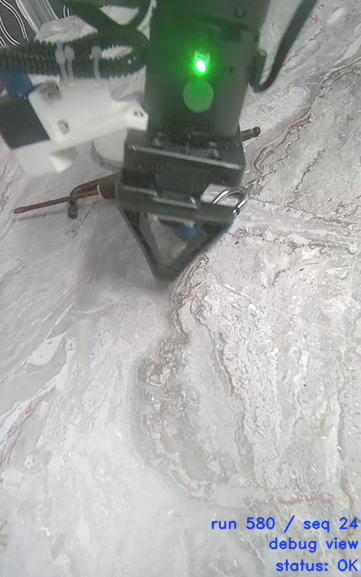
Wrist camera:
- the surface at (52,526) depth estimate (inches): 8.6
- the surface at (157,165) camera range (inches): 8.1
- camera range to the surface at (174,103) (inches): 8.0
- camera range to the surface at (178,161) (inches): 8.0
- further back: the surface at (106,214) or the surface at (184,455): surface at (106,214)
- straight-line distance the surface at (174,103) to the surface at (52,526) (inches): 10.8
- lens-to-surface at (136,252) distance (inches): 12.8
